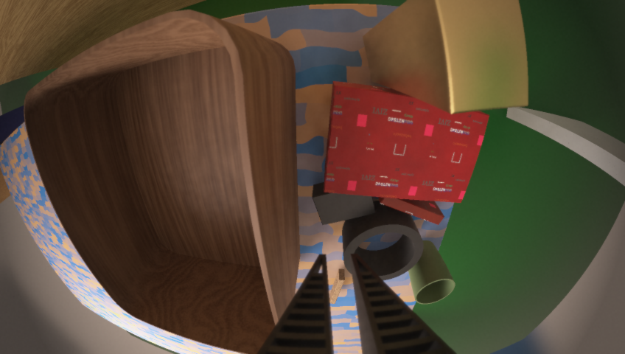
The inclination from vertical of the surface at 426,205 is 1 deg.
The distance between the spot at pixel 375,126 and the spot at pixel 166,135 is 245 millimeters.
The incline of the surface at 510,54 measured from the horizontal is 0 deg.
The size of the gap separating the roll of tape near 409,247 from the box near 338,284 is 39 millimeters.
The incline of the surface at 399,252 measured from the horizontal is 90 deg.
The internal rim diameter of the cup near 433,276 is 53 millimeters.
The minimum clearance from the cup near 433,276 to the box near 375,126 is 99 millimeters.
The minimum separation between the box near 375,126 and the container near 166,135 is 31 millimeters.
